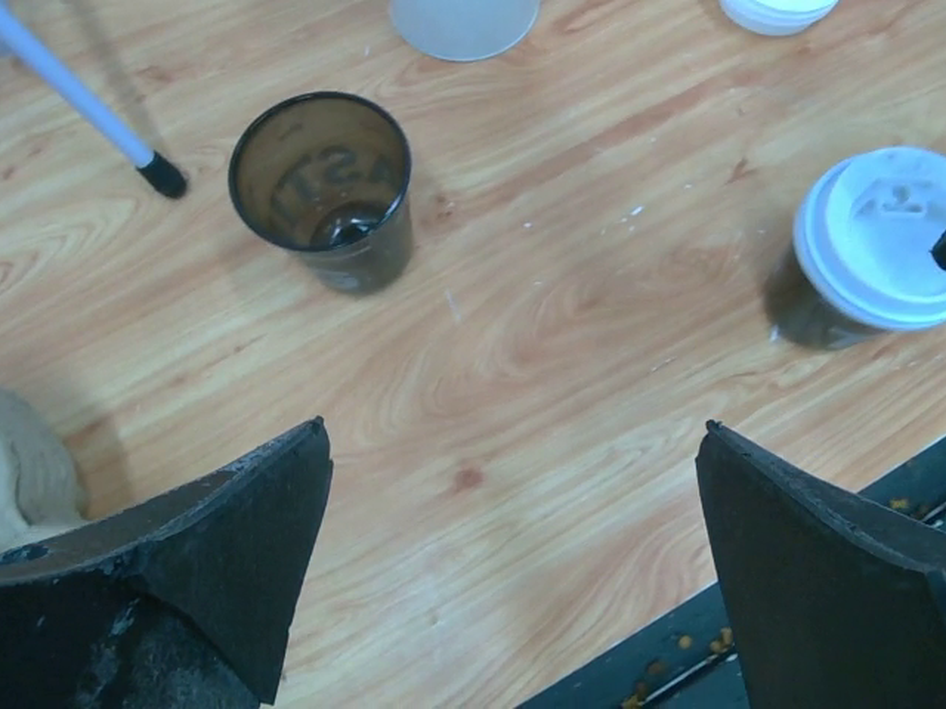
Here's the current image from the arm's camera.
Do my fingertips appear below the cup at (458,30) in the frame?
Yes
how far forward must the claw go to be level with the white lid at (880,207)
About 6.4 inches
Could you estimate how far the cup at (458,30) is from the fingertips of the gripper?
About 13.9 inches
